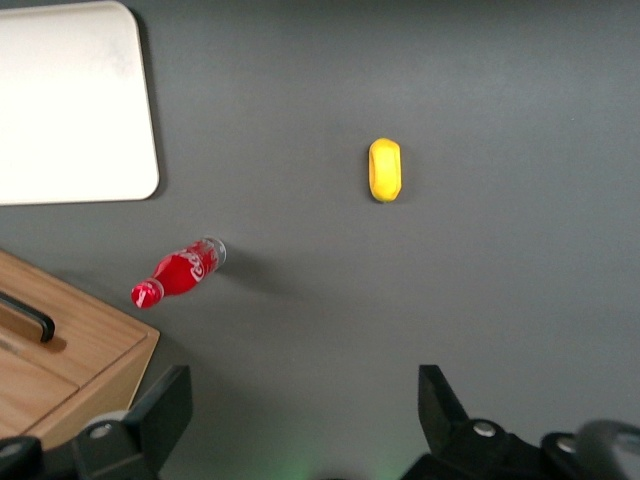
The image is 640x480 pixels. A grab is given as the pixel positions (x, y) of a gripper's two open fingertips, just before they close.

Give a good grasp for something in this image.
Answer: [[133, 272], [180, 299]]

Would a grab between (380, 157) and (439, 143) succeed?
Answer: No

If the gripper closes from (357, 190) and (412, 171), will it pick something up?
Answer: Yes

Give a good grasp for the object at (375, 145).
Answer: [[361, 171], [406, 168]]

